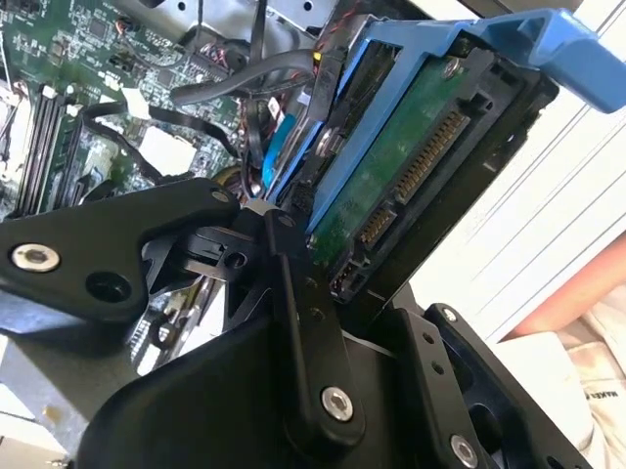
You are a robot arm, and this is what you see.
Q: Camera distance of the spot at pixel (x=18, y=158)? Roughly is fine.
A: 14 inches, roughly.
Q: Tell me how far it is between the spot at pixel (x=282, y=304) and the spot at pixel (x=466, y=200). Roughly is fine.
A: Roughly 2 inches in a straight line.
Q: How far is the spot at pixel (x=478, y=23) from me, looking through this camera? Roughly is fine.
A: 4 inches.
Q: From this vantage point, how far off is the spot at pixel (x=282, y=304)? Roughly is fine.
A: I'd say 3 inches.
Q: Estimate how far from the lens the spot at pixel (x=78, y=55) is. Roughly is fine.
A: 12 inches from the camera.
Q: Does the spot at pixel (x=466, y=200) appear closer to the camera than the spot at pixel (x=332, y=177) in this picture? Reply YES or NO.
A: YES
